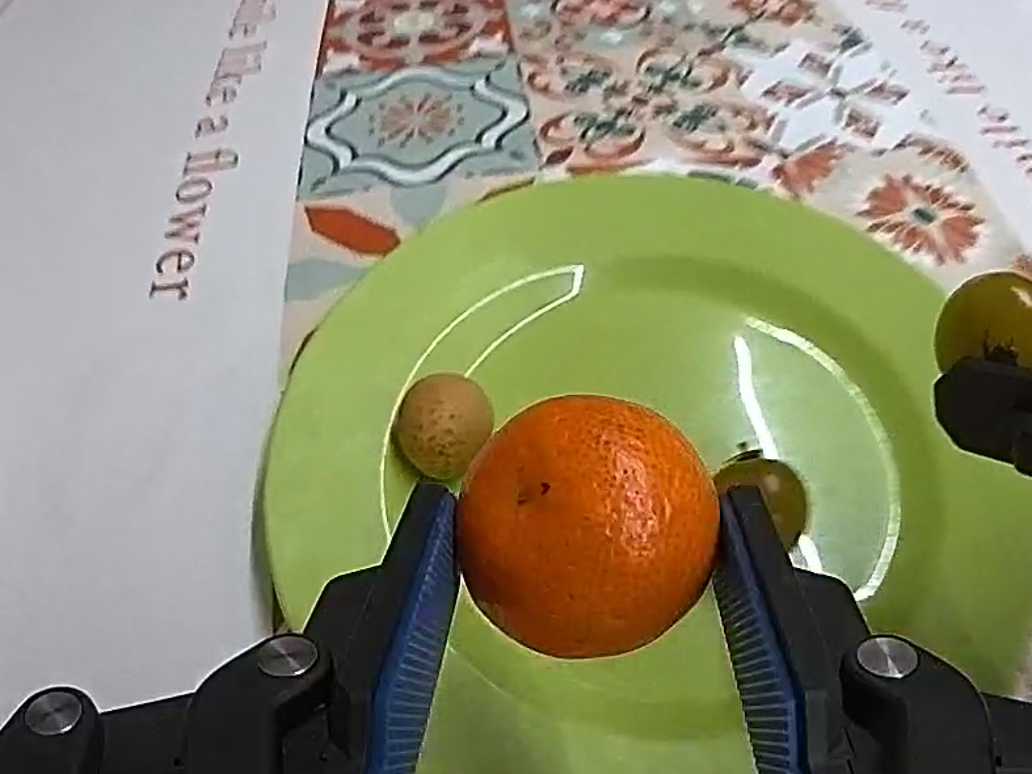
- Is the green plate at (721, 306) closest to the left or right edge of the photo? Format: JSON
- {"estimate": "right"}
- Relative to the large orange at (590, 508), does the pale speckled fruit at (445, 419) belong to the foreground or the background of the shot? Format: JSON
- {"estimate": "the background"}
